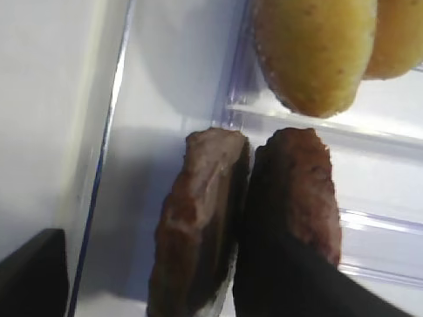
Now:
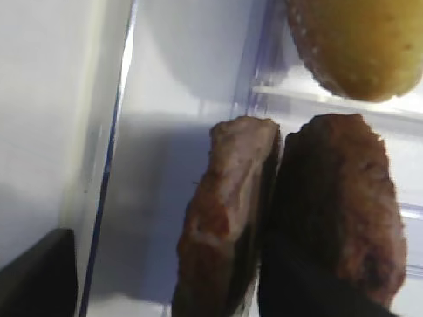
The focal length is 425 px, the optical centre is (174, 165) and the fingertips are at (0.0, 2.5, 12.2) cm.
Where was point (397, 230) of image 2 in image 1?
[334, 220]
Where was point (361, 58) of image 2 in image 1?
[306, 80]
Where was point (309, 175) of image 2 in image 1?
[269, 180]
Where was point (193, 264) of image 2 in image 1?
[167, 247]
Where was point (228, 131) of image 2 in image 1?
[199, 138]
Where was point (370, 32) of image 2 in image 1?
[310, 60]
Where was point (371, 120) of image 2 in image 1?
[323, 135]
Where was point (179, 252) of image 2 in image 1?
[156, 238]
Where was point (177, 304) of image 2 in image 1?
[153, 281]
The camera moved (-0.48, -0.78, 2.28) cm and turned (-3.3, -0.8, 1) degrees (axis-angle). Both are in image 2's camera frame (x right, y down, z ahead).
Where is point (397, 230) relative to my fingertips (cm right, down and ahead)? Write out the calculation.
Match in image 1: (334, 220)
Lens distortion: small
With the camera's turn undone = (334, 220) rotated by (3.3, 0.8, -1) degrees = (341, 193)
Parallax in x = 341 - 397 = -56 px
Pixels from centre = 341 - 174 = 167 px
Depth = (focal length * move right - pixels from centre * move ahead) / parallax = (425 * (-0.48) - 167 * 2.28) / (-56) = (-204 - 380.76) / (-56) = -584.76 / (-56) = 10.4 cm
Right of the camera = (x - centre x) * depth / focal length = (397 - 174) * 10.4 / 425 = 5.5 cm
Down from the camera = (y - centre y) * depth / focal length = (230 - 165) * 10.4 / 425 = 1.6 cm
Offset = (right, down, depth) - fingertips = (5.5, 1.6, 10.4) - (0.0, 2.5, 12.2) = (5.5, -0.9, -1.8) cm
Would closing now pinch that exact spot? no
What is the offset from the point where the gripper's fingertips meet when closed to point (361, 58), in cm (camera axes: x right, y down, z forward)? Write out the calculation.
Match in image 1: (306, 80)
Lens distortion: small
With the camera's turn undone = (306, 80) rotated by (3.3, 0.8, -1) degrees = (313, 51)
Parallax in x = 313 - 361 = -48 px
Pixels from centre = 313 - 174 = 139 px
Depth = (focal length * move right - pixels from centre * move ahead) / parallax = (425 * (-0.48) - 139 * 2.28) / (-48) = (-204 - 316.92) / (-48) = -520.92 / (-48) = 10.9 cm
Right of the camera = (x - centre x) * depth / focal length = (361 - 174) * 10.9 / 425 = 4.8 cm
Down from the camera = (y - centre y) * depth / focal length = (58 - 165) * 10.9 / 425 = -2.7 cm
Offset = (right, down, depth) - fingertips = (4.8, -2.7, 10.9) - (0.0, 2.5, 12.2) = (4.8, -5.2, -1.3) cm
Would closing now pinch that exact spot? no
